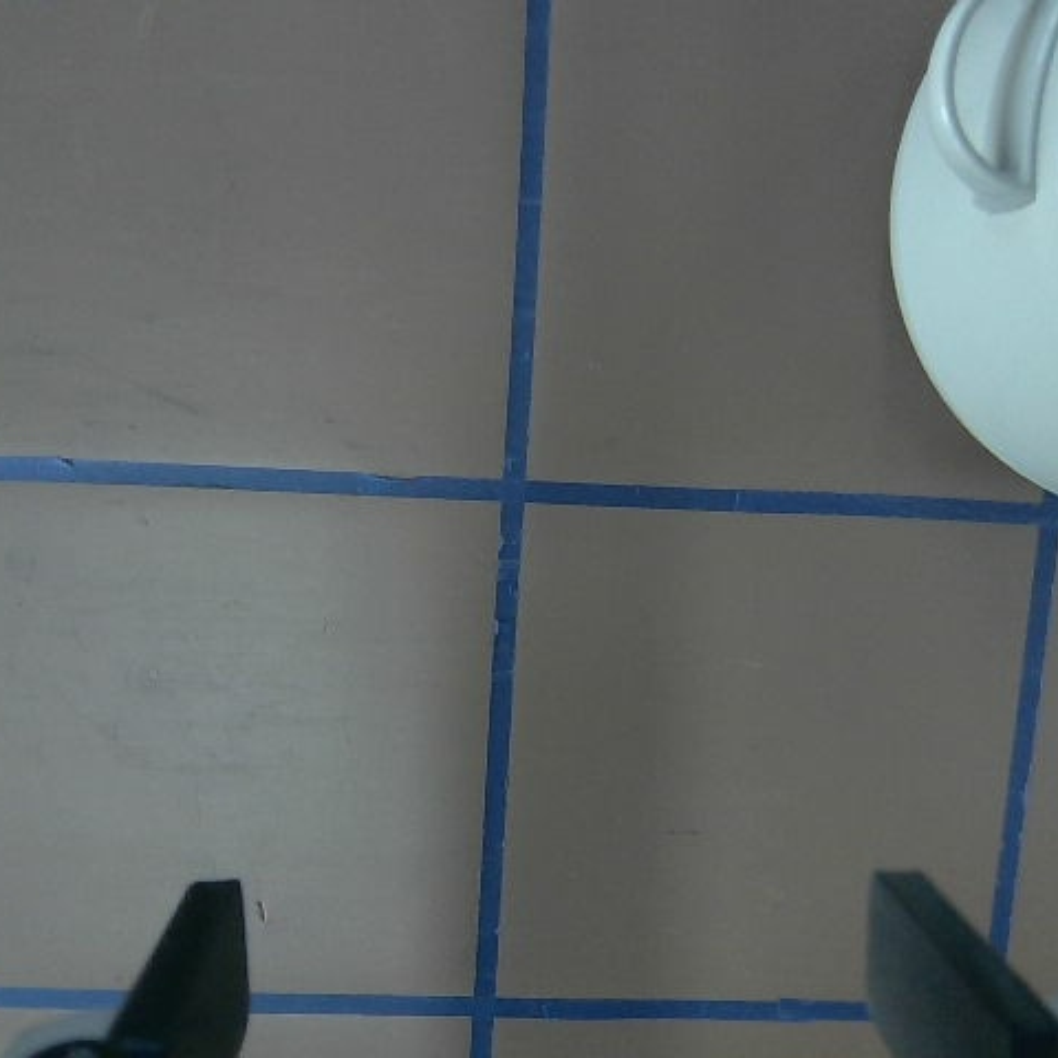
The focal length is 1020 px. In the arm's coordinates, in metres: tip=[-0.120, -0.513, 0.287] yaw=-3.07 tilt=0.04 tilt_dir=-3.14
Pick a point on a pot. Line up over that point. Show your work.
Pot: pixel (1039, 329)
Going straight down, the gripper lands at: (473, 594)
Gap right in the picture ~ 0.178 m
Gap up in the picture ~ 0.102 m
Picture right, in the arm's axes = (cos(yaw), sin(yaw)) = (cos(-3.07), sin(-3.07)) = (-0.997, -0.072)
Picture up, in the arm's axes = (-sin(yaw), cos(yaw)) = (0.072, -0.997)
Move = gap right * picture right + gap up * picture up = 0.178 * (-0.997, -0.072) + 0.102 * (0.072, -0.997) = (-0.170, -0.115) m
New position = tip + move = (-0.120, -0.513) + (-0.170, -0.115) = (-0.290, -0.628) m
Length of the move = sqrt((-0.170)**2 + (-0.115)**2) = 0.205 m
Lined up before moving (within 0.02 m)? 0.205 >= 0.02, so no
